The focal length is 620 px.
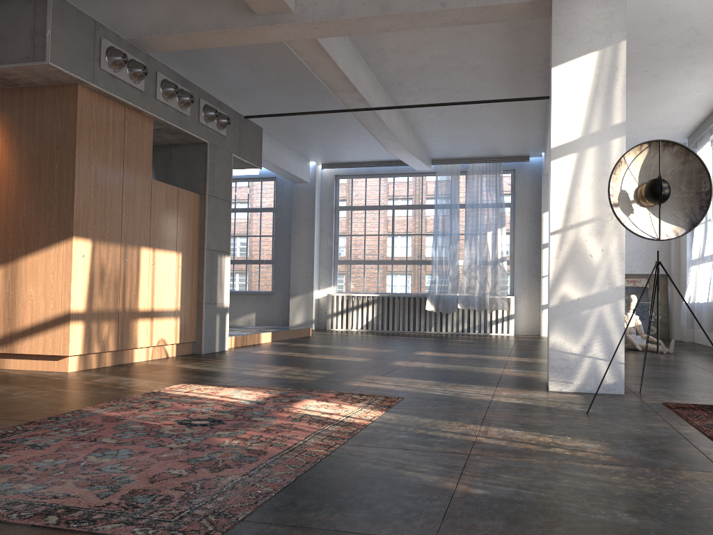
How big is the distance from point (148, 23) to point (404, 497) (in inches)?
229

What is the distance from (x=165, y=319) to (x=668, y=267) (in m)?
10.5

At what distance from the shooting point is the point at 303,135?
40.2 feet

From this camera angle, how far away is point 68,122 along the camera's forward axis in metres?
5.79

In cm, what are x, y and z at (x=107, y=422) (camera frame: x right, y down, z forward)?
(-154, 79, 346)

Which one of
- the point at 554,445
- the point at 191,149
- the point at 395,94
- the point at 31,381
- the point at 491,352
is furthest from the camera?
the point at 395,94

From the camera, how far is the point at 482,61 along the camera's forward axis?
8.33 m

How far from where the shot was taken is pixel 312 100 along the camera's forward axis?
10086mm

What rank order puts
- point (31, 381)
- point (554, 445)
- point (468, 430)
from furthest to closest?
1. point (31, 381)
2. point (468, 430)
3. point (554, 445)

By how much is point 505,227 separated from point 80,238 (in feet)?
31.9

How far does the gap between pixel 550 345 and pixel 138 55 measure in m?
5.11

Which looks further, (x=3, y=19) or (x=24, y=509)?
(x=3, y=19)

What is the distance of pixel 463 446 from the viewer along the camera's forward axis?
308cm

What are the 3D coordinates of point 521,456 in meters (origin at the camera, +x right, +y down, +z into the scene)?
(0.65, 0.82, 2.89)

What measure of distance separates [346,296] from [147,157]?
808 centimetres

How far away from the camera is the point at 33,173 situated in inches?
231

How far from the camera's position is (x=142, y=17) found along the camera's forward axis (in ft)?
20.7

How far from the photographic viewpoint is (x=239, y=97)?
394 inches

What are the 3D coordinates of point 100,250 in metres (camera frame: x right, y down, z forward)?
(-2.79, -0.30, 6.11)

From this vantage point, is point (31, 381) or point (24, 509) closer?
point (24, 509)

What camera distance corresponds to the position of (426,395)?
4.73m

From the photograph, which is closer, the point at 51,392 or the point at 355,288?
the point at 51,392

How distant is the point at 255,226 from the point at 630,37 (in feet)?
33.3
